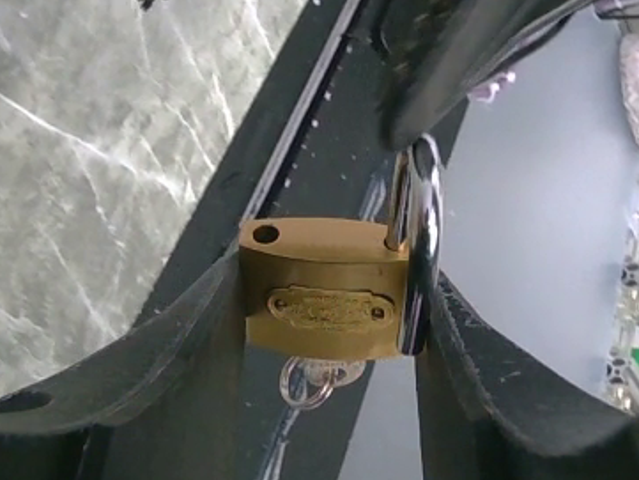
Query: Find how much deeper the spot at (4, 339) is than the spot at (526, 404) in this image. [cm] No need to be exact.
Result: about 18 centimetres
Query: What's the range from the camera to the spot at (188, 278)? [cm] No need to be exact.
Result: about 33 centimetres
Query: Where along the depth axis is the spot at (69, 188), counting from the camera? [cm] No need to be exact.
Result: about 28 centimetres
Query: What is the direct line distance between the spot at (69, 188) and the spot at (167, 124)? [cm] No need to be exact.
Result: about 6 centimetres
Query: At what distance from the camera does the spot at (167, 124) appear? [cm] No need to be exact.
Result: about 31 centimetres
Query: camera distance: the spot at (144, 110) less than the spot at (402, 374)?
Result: yes
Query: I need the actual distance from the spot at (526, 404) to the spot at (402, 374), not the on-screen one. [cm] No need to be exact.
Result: about 37 centimetres
